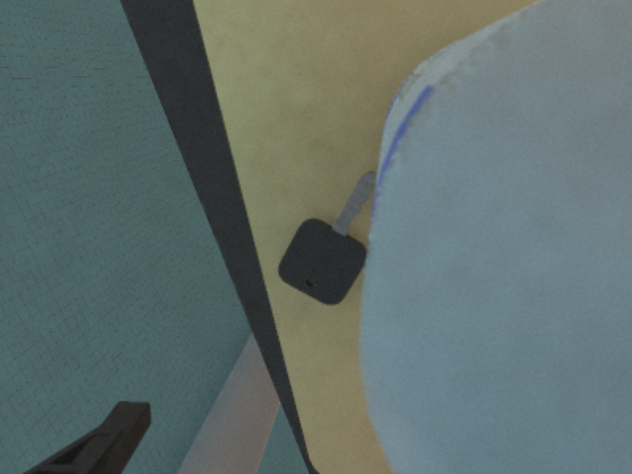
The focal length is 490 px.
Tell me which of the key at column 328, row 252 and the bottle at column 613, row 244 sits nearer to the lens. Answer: bottle
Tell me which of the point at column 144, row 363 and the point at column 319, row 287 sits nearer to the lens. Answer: point at column 319, row 287
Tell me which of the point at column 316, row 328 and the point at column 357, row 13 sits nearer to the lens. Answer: point at column 357, row 13
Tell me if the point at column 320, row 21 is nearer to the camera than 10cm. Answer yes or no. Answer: no
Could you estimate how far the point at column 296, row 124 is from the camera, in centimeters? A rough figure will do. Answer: 17
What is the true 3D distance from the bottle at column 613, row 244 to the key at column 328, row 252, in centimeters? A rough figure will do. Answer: 16
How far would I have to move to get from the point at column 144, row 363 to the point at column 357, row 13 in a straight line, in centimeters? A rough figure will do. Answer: 52
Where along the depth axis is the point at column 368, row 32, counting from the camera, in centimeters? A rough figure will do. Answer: 16
